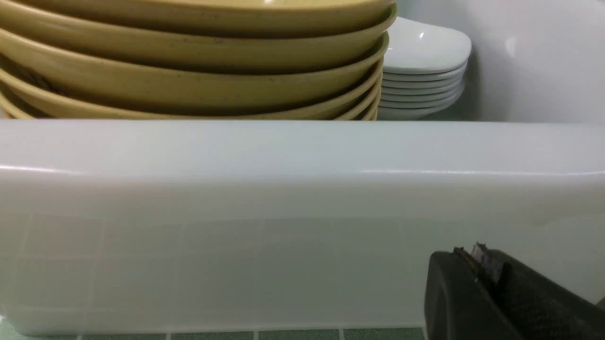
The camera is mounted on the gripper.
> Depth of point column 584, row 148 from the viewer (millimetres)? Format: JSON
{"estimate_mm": 139}
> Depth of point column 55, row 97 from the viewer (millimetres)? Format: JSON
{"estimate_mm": 167}
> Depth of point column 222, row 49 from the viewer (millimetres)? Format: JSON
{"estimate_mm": 157}
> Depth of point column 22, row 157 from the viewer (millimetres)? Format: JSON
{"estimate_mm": 125}
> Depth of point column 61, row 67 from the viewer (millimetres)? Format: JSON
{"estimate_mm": 160}
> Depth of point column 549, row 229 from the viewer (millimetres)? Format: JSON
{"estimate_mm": 154}
